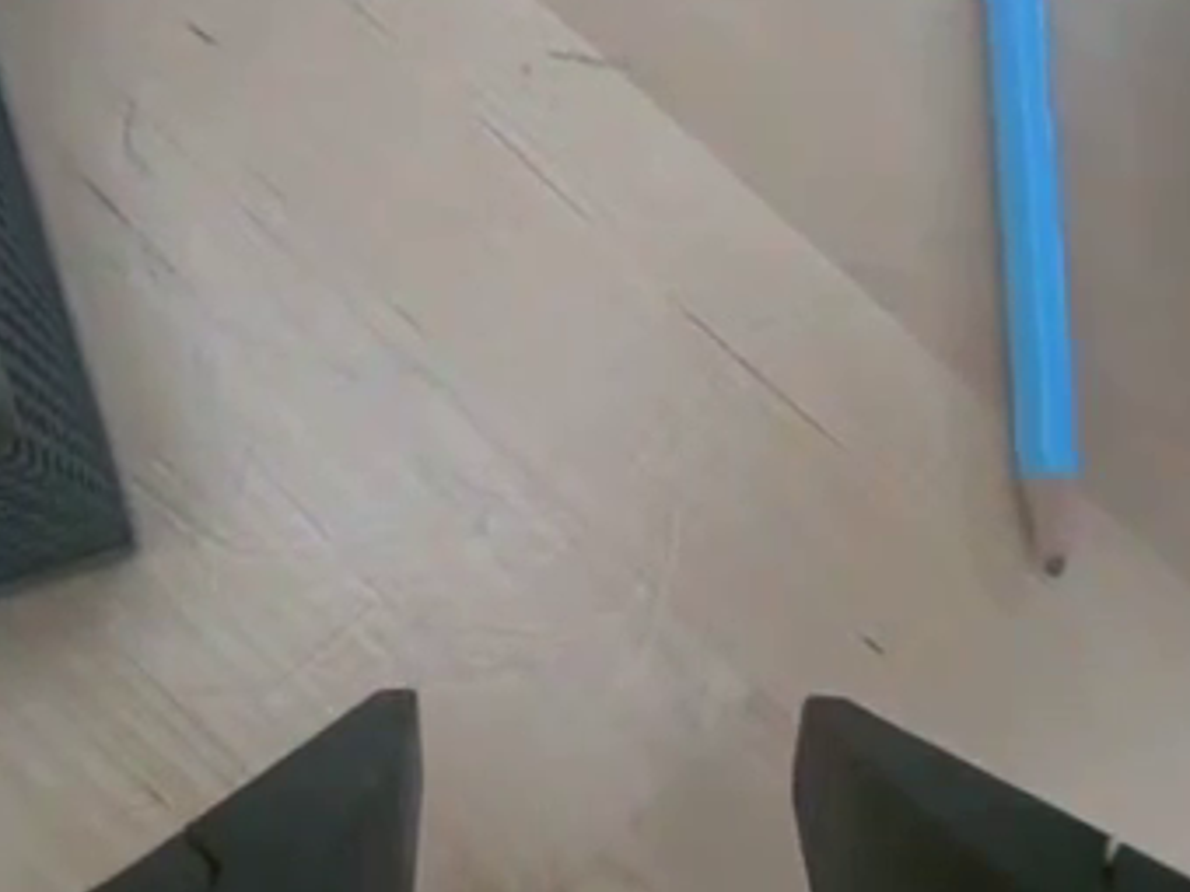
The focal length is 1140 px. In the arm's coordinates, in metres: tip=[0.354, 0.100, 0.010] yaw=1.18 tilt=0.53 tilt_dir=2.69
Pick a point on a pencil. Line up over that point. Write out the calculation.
Pencil: at (1027, 187)
Where the gripper would land: (599, 773)
Error right in the picture ≈ 0.059 m
Error up in the picture ≈ 0.078 m
Picture right, in the arm's axes = (cos(yaw), sin(yaw)) = (cos(1.18), sin(1.18)) = (0.381, 0.925)
Picture up, in the arm's axes = (-sin(yaw), cos(yaw)) = (-0.925, 0.381)
Move = error right × picture right + error up × picture up = 0.059 × (0.381, 0.925) + 0.078 × (-0.925, 0.381) = (-0.050, 0.084) m
Target = tip + move = (0.354, 0.100) + (-0.050, 0.084) = (0.304, 0.184) m
Distance to move = √((-0.050)² + 0.084²) = 0.098 m
Lined up already (within 0.02 m)? 0.098 ≥ 0.02, so no
